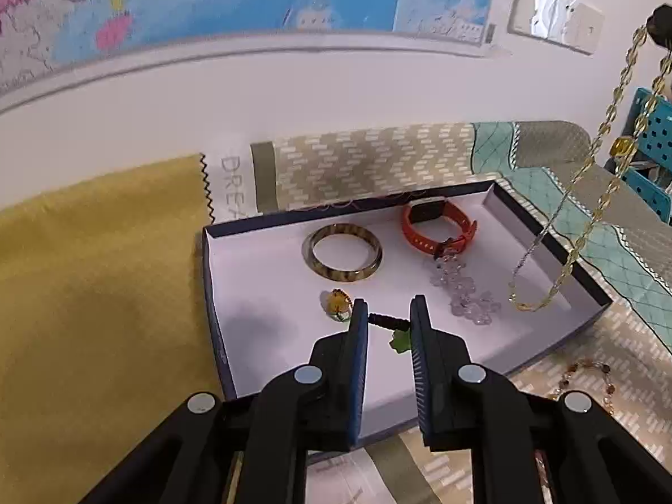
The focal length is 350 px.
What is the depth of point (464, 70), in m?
0.408
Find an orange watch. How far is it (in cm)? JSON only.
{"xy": [427, 208], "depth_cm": 33.1}
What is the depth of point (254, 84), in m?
0.295
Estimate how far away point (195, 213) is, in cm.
30.8
